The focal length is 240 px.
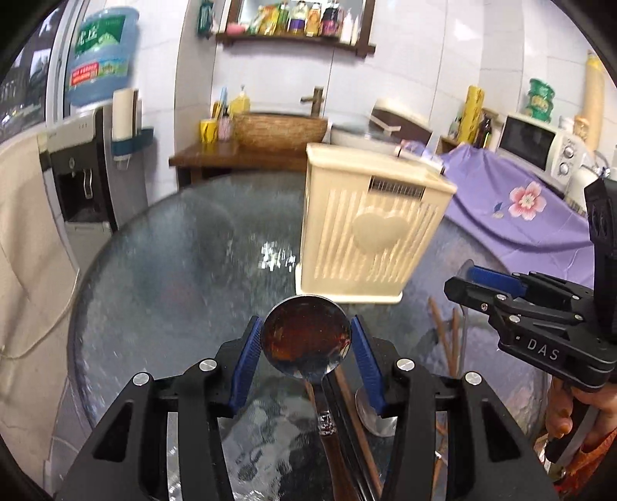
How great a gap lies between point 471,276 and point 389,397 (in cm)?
15.6

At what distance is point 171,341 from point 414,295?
0.299m

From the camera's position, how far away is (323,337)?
0.115 meters

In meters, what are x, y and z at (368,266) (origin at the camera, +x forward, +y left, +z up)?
(0.239, -0.062, -0.008)

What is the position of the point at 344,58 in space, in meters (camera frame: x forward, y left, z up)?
(0.850, -0.183, 1.001)

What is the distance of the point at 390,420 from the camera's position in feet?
0.520

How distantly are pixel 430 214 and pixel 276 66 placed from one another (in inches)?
45.72

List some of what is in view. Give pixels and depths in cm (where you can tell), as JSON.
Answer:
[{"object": "steel spoon", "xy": [306, 344], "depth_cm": 11.5}, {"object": "glass table", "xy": [173, 270]}, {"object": "water dispenser", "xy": [81, 180]}, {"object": "cream utensil holder", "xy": [365, 236], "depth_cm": 21.2}]

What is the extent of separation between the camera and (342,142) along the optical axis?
774mm

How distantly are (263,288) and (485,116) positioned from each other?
127.7cm

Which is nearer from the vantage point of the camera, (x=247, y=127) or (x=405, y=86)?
(x=247, y=127)

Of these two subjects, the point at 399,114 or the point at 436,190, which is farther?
the point at 399,114

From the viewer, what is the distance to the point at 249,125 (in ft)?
2.344

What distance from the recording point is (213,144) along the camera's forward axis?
88.5cm

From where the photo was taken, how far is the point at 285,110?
1023 millimetres

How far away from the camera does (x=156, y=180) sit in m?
0.803

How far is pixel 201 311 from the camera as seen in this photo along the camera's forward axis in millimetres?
233
